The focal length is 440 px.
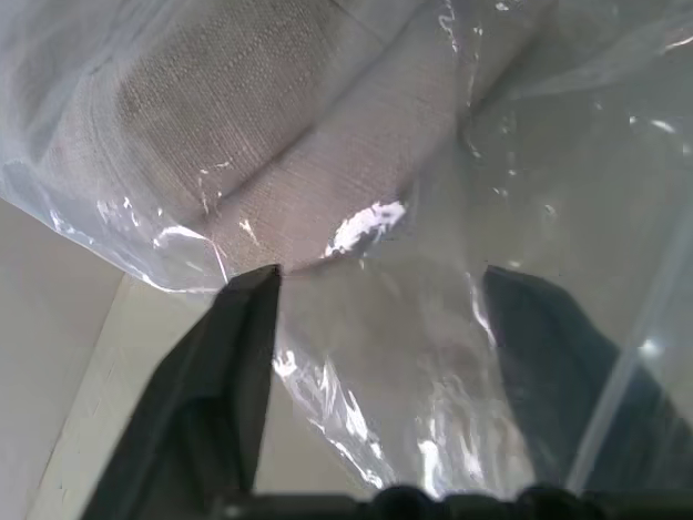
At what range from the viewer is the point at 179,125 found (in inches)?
4.66

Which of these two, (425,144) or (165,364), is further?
(425,144)

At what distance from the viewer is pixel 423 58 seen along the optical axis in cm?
11.6

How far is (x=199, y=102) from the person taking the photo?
115 mm

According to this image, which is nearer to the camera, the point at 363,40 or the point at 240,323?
the point at 240,323

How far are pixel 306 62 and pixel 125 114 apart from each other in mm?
53

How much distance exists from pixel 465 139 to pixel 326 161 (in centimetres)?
4.0

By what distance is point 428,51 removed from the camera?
11.6 centimetres

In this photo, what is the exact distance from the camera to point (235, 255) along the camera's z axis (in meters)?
0.13

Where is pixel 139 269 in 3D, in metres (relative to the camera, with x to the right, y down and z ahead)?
(-0.068, 0.003, 0.142)

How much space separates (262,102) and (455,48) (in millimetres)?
54

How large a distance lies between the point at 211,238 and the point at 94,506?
84 millimetres

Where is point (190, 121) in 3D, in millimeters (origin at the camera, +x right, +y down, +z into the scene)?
(-42, -38, 118)

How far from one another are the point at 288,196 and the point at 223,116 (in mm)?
28

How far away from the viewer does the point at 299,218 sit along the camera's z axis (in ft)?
0.41

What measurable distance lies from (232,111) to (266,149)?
13 millimetres

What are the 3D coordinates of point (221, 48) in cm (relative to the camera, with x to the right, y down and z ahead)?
(-3.0, -5.1, 10.4)

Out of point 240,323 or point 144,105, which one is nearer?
point 240,323

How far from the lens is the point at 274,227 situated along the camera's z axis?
0.13 metres

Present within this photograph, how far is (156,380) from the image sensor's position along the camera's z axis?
6.9 cm

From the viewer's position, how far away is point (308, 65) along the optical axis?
0.358 ft
